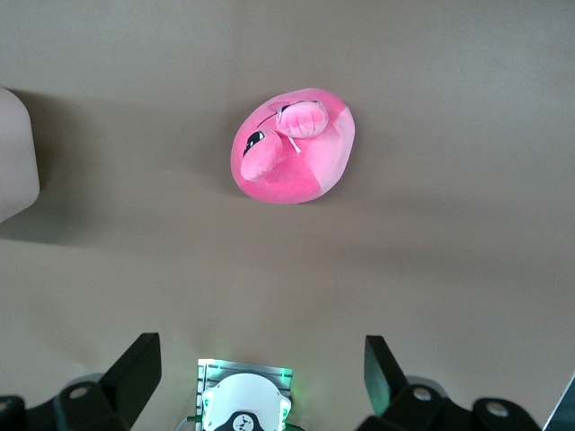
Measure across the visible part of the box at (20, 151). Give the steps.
Physical size ≈ 17.1 cm
Edges: (20, 100), (20, 211)
Size in the image = 211 - 100 = 111 px
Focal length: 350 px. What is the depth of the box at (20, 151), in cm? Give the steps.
Distance = focal length * physical size / size in the image = 350 * 17.1 / 111 = 53.9 cm
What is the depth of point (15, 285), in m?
0.656
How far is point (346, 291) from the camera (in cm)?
65.0
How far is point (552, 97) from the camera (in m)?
0.530
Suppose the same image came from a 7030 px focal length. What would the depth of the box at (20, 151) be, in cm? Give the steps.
Distance = focal length * physical size / size in the image = 7030 * 17.1 / 111 = 1083.0 cm
